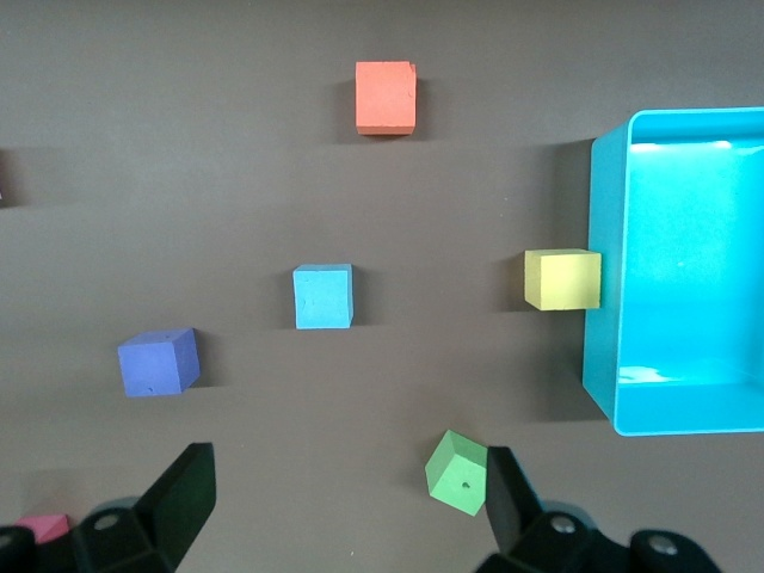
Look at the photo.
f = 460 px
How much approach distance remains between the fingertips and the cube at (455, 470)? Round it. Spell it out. Thirty-four centimetres
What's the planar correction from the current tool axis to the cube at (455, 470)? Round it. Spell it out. Right: nine centimetres, down: nineteen centimetres
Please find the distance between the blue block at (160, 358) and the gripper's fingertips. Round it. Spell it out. Forty-one centimetres
